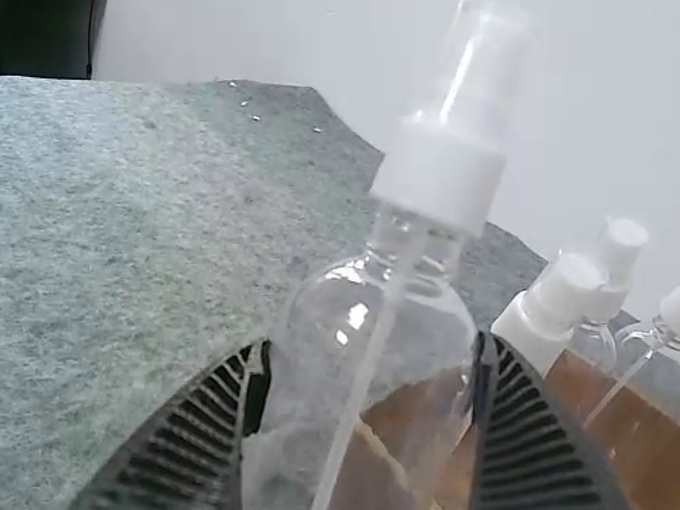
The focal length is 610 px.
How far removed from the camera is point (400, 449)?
0.13 meters

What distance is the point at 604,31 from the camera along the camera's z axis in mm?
480

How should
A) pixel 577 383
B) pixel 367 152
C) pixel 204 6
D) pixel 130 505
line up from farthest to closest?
pixel 204 6 > pixel 367 152 > pixel 577 383 > pixel 130 505

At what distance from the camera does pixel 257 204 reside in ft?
1.68

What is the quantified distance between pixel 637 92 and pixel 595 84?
0.120 ft

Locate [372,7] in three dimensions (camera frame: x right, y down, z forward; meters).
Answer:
(0.036, -0.280, 0.678)

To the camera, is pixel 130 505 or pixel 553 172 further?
pixel 553 172

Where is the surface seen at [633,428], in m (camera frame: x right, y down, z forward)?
(0.149, 0.088, 0.306)

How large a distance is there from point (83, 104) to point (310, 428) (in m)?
0.56

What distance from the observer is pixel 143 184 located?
19.41 inches

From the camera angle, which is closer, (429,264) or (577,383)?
(429,264)

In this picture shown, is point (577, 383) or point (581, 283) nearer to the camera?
point (581, 283)

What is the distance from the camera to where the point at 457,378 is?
12.2 centimetres

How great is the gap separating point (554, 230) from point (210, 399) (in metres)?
0.48

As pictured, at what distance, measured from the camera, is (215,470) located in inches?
3.69

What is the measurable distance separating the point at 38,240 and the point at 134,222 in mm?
64

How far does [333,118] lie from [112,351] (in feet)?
1.59

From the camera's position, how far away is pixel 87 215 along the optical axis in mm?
434

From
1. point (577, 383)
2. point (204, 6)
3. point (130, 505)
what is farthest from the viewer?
point (204, 6)

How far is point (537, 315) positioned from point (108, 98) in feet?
1.80

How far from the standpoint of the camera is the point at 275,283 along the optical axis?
42.1 cm

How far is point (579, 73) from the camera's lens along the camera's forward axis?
1.645ft

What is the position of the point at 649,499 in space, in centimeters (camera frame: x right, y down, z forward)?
(16.0, 12.7, 31.2)
